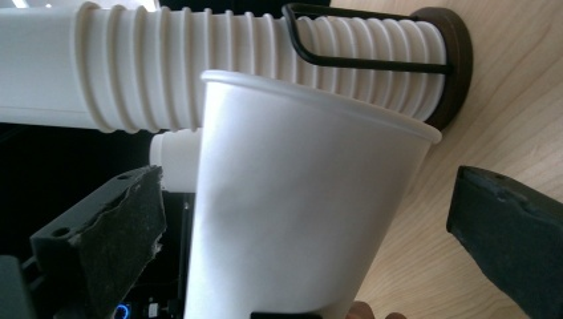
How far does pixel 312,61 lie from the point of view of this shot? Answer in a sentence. Pixel 312,61 sits about 182 mm away.
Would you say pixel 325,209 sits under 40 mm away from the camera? no
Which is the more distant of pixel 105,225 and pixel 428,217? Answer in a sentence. Pixel 428,217 is the farther one.
